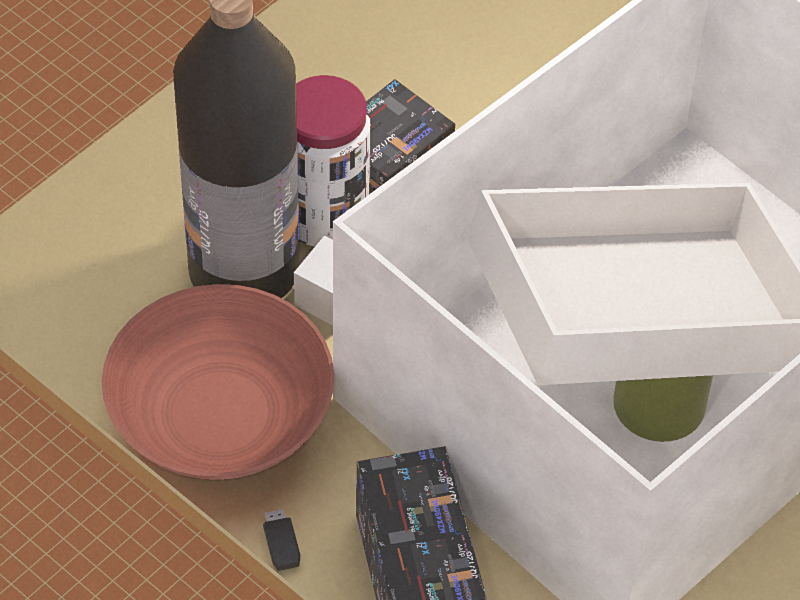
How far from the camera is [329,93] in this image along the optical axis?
76.09 inches

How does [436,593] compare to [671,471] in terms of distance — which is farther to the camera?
[436,593]

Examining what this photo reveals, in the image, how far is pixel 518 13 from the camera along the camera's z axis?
7.125 ft

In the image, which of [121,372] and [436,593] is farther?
[121,372]

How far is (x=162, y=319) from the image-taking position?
193.0 cm

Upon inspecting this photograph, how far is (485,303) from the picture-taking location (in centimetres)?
198.6

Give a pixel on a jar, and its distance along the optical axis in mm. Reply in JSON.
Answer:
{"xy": [330, 153], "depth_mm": 1921}

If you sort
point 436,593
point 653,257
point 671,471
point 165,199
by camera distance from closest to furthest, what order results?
point 671,471
point 436,593
point 653,257
point 165,199

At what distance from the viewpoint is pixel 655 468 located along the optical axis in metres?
1.900

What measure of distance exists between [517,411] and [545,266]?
17.2 cm

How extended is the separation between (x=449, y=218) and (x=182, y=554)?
98.2 cm

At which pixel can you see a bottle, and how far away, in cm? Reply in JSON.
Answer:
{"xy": [238, 152], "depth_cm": 182.3}

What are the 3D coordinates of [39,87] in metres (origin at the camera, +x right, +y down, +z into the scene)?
(-0.448, -0.264, 3.146)

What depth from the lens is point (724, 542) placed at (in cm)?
183.1

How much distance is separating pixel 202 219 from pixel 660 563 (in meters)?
0.436

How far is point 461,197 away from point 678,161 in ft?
0.910

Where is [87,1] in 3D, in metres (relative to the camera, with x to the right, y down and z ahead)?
(-0.399, -0.381, 3.232)

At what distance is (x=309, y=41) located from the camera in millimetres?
2148

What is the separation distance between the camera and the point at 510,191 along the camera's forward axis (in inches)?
72.31
